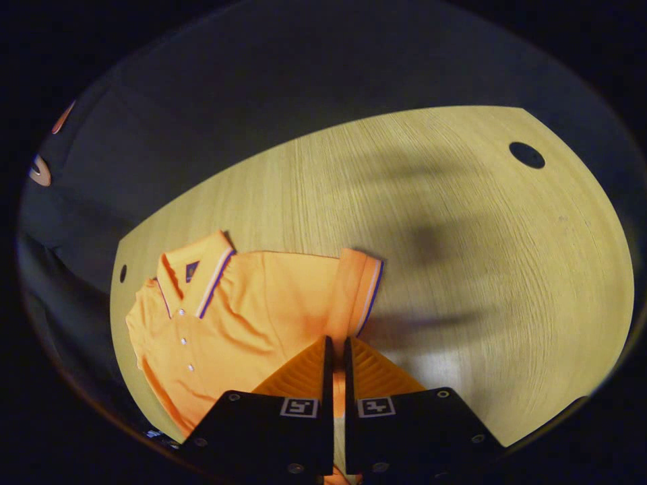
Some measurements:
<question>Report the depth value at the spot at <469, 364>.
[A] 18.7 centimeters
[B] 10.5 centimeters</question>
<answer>B</answer>
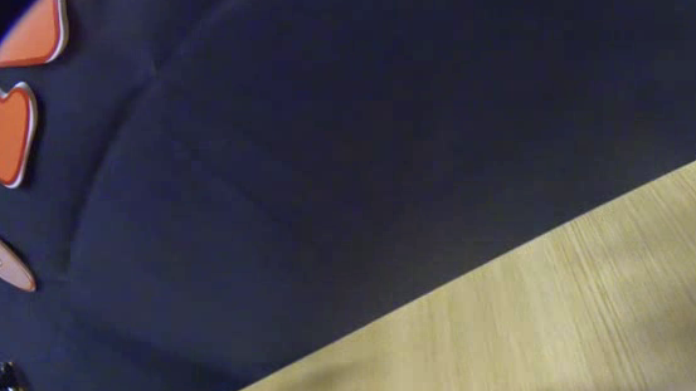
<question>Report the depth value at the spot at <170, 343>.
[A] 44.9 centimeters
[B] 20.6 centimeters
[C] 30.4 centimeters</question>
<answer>A</answer>
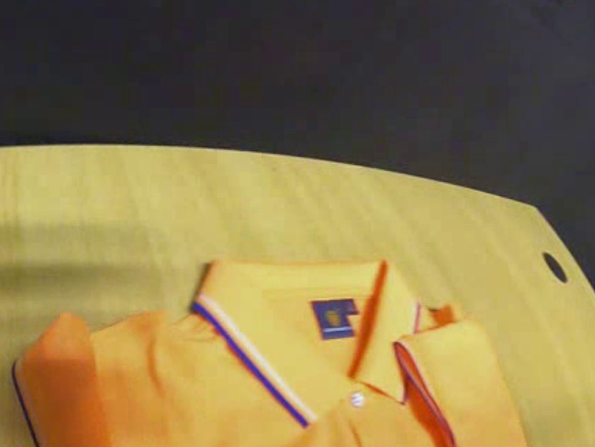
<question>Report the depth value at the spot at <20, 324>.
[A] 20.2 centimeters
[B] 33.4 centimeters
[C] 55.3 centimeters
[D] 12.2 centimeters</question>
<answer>A</answer>
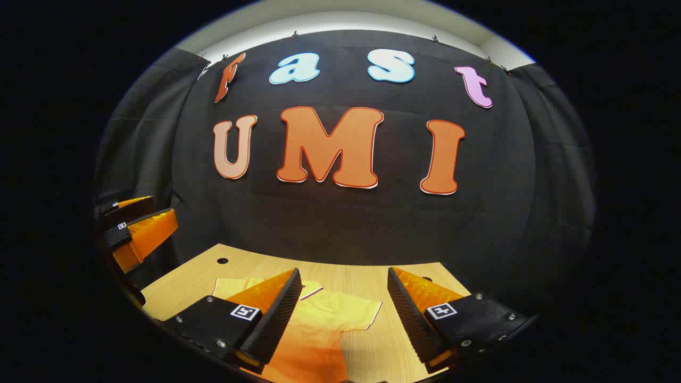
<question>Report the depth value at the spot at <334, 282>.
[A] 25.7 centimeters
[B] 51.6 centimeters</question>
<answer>B</answer>
